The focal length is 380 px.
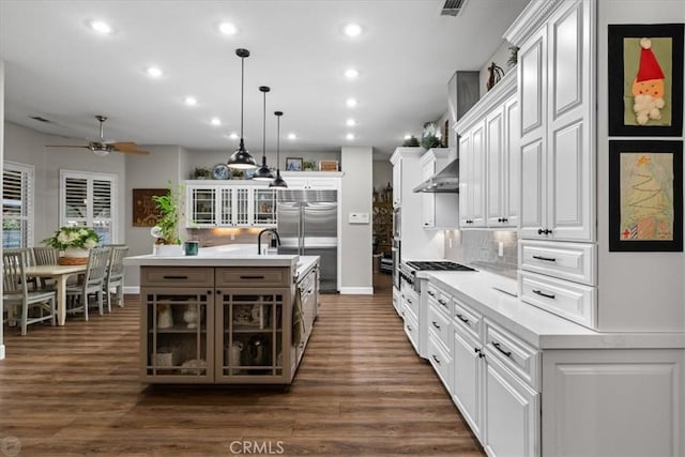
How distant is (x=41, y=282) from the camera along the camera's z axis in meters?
5.71

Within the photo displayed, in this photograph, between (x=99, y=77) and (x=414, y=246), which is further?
(x=414, y=246)

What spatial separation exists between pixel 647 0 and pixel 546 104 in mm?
525

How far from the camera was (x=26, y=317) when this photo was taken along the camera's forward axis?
4594 millimetres

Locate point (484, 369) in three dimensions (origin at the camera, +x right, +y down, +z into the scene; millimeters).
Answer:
(763, 760, 2068)

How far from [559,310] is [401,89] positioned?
11.5ft

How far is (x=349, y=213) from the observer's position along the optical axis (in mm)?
7555

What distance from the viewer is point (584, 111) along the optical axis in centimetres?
162

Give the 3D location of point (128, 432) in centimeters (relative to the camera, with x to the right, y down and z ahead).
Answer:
(-135, 129, 242)

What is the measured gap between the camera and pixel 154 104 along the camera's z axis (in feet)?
17.1

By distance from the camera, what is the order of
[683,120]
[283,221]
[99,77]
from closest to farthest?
1. [683,120]
2. [99,77]
3. [283,221]

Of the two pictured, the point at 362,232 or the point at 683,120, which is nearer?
the point at 683,120

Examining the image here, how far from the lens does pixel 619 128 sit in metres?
1.56

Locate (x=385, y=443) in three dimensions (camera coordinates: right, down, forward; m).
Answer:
(0.26, 1.30, 2.32)

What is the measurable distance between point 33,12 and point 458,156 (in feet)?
13.0

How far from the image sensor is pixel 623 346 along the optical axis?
151 centimetres

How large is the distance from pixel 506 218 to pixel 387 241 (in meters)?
7.23

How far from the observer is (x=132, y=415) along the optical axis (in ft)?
8.65

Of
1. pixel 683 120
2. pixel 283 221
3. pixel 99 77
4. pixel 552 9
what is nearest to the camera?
pixel 683 120

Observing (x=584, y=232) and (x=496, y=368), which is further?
(x=496, y=368)

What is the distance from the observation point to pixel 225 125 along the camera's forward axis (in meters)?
6.27

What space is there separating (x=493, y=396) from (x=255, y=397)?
1.79 m

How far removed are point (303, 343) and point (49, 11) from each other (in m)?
3.46
